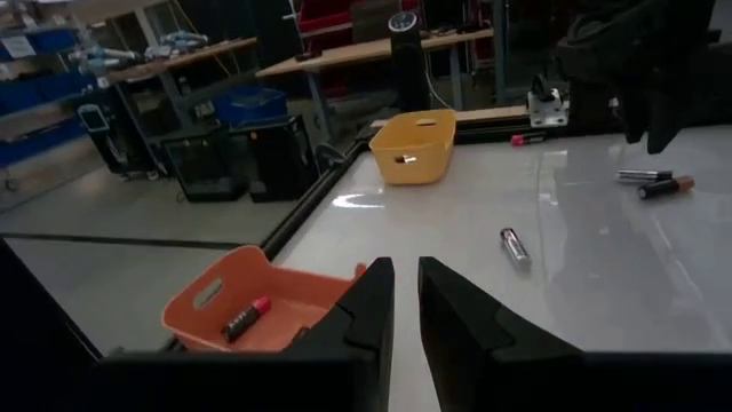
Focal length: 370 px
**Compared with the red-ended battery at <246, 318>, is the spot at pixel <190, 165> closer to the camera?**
Nope

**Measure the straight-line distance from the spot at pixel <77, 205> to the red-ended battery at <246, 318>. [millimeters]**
4020

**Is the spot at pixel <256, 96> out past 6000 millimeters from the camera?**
Nope

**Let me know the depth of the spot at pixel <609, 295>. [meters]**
0.284

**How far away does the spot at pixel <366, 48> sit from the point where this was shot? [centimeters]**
293.4

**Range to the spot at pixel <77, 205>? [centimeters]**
339.5

